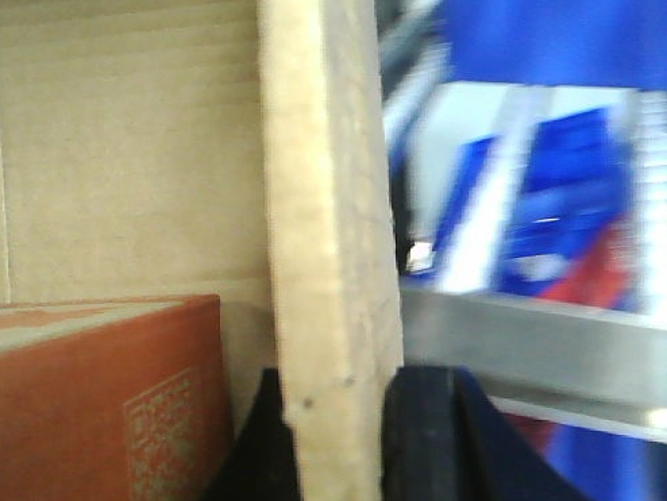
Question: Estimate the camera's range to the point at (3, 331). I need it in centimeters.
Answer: 14.0 cm.

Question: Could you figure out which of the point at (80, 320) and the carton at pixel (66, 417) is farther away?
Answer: The point at (80, 320).

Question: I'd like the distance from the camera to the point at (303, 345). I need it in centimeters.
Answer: 7.5 cm.

